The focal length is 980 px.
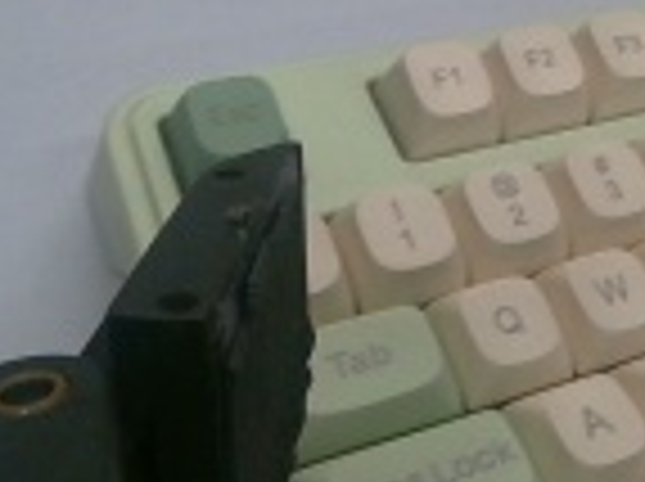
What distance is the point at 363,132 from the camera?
0.170m

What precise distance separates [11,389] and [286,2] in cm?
17.8

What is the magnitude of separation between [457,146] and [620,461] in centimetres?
6.2

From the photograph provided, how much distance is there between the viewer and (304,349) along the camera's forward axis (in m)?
0.096

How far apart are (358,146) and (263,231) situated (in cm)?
8.4

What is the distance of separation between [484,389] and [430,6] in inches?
5.11

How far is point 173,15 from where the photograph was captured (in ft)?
0.760

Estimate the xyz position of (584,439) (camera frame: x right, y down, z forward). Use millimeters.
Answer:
(36, 27, 133)

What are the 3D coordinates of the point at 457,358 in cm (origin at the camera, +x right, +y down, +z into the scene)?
(2.0, 1.7, 14.2)

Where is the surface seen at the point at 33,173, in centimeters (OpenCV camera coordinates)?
(-5.6, -1.3, 19.8)

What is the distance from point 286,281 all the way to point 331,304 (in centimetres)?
5.3

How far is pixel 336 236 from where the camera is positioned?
0.151 m

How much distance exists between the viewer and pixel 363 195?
0.496 ft

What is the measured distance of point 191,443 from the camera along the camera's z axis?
0.075 metres

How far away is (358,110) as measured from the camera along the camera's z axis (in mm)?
173

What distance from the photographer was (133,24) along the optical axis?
22.8 cm

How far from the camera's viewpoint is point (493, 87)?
6.60 inches
